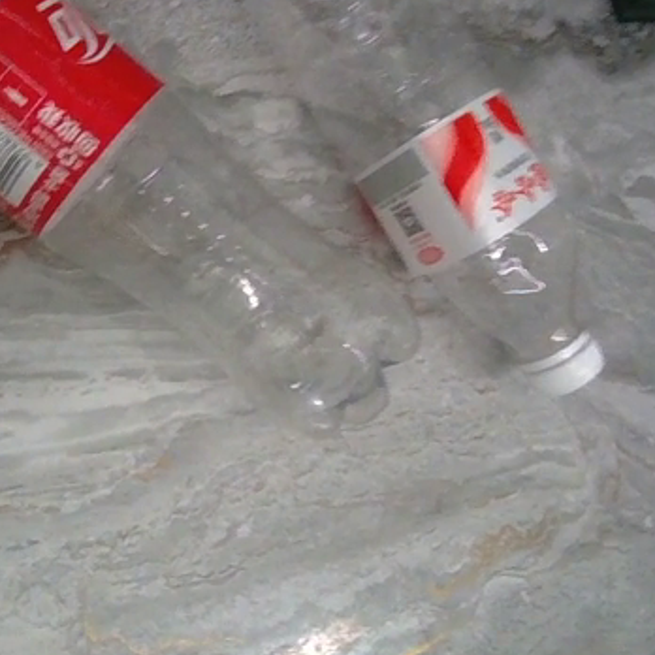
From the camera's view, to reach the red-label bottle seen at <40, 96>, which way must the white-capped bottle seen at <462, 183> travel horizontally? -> left
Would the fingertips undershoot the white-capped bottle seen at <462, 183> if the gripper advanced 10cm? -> Yes.
